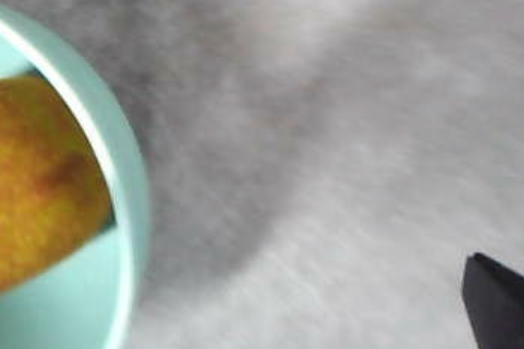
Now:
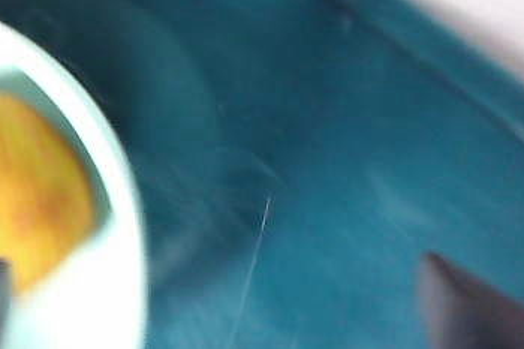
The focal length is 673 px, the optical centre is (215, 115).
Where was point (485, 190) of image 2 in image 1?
out of view
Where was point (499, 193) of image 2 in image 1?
out of view
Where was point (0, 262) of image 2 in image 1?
on the gripper
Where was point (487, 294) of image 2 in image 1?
on the gripper
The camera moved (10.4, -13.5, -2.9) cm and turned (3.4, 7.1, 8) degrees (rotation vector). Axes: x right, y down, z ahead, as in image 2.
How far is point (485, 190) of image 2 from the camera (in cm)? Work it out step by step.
Match in image 1: out of view, so can't triangulate
Estimated depth ≈ 17.8 cm
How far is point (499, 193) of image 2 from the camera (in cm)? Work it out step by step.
Match in image 1: out of view, so can't triangulate
Estimated depth ≈ 17.7 cm
